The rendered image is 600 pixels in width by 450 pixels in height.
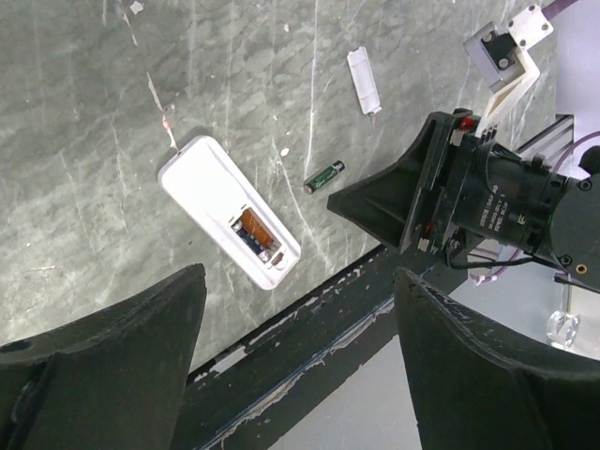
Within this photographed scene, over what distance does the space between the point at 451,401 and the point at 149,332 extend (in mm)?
72

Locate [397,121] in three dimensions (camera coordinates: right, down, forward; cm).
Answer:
(10.0, -10.5, 40.9)

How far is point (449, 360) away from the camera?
0.285 ft

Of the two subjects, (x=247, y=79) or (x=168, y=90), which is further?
(x=247, y=79)

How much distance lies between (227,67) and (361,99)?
0.135 meters

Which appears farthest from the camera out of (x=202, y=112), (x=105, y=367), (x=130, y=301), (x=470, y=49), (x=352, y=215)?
(x=352, y=215)

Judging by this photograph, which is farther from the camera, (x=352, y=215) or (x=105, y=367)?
(x=352, y=215)

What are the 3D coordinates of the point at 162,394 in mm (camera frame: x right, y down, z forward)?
(-37, 45, 109)

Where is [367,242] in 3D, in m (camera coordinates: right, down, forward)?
(0.070, 0.018, 0.418)

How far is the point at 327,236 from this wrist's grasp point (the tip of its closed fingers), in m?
0.235

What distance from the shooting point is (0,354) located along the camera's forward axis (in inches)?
2.86

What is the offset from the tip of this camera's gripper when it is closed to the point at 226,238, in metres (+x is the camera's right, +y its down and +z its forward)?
(-0.053, -0.008, 0.149)

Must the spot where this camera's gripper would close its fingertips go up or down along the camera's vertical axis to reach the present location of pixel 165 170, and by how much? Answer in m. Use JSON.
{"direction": "up", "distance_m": 0.054}

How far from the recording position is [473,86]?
477 millimetres

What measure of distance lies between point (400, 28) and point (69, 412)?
0.409 metres

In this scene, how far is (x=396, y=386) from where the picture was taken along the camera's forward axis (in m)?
0.500

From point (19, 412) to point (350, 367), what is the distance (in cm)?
40.9

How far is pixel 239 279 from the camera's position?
0.334 meters

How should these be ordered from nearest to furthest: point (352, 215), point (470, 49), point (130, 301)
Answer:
point (130, 301) < point (470, 49) < point (352, 215)

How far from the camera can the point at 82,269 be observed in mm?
261

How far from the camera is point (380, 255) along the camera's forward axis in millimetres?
433

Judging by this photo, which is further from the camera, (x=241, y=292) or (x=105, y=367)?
(x=241, y=292)

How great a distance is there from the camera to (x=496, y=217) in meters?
0.262

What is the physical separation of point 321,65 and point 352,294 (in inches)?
8.87

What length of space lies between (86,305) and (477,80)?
0.469 m

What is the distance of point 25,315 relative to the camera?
24.8 cm

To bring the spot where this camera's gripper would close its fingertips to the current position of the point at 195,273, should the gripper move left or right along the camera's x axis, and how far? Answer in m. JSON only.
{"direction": "left", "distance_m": 0.035}
